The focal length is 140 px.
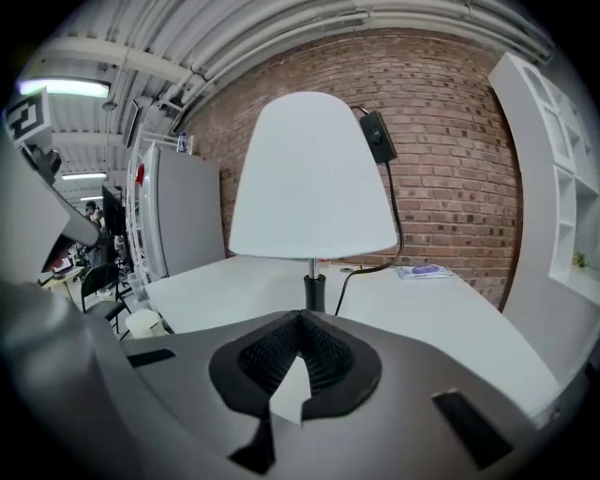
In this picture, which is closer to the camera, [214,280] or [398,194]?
[214,280]

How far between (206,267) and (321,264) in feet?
1.977

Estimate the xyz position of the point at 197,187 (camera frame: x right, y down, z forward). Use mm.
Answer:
(-729, -367, 839)

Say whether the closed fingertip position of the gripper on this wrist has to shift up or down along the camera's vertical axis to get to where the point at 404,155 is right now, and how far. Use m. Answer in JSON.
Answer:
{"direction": "up", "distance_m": 0.471}

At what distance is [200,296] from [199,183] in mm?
838

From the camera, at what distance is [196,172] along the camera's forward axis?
0.814 metres

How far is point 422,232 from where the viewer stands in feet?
1.879

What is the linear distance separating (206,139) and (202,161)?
595 millimetres

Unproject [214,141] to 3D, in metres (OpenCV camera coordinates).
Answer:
(-0.829, -0.948, 1.072)

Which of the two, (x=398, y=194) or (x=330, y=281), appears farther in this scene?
(x=398, y=194)

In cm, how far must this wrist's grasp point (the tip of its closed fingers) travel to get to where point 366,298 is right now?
33.9

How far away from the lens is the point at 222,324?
286mm

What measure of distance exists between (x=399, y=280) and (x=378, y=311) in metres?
0.205

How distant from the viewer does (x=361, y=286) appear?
0.429 meters

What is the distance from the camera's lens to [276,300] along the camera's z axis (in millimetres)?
392

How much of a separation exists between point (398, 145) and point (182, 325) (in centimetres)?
108.0

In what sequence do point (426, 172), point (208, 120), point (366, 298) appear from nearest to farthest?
point (366, 298) < point (426, 172) < point (208, 120)

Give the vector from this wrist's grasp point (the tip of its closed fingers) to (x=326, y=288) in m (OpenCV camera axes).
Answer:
(0.092, 0.105, 0.337)

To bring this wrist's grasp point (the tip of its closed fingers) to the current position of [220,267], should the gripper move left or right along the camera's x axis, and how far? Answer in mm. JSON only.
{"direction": "left", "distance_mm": 413}

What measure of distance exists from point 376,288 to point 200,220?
43.75 inches

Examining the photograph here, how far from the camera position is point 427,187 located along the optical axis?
0.527 meters

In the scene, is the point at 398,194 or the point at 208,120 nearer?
the point at 398,194

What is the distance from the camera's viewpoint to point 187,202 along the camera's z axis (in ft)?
2.558

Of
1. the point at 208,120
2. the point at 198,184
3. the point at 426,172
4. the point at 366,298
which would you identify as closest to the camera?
the point at 366,298

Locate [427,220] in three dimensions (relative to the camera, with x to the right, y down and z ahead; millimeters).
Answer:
(620, -93, 551)

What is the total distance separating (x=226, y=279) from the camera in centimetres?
53.6

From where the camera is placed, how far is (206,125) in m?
1.103
